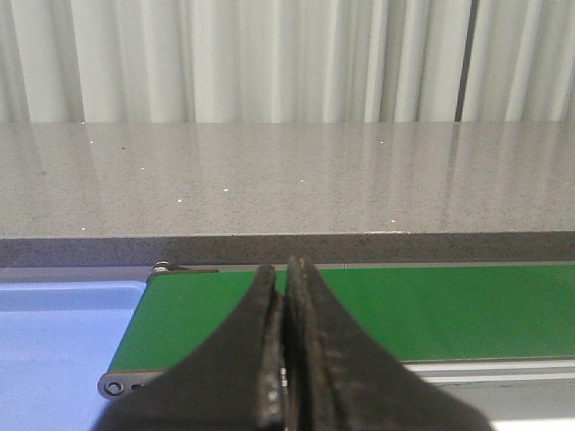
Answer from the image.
When pixel (257, 23) and pixel (92, 404) are compared by distance to the camera, the closer is pixel (92, 404).
The depth of pixel (165, 283) is 0.487 m.
Pixel (151, 34) sits deeper in the scene than pixel (369, 303), by 0.614 m.
Pixel (322, 309) is at a depth of 0.093 m.
Seen from the camera, pixel (407, 127) lies at a depth of 1.105 m.
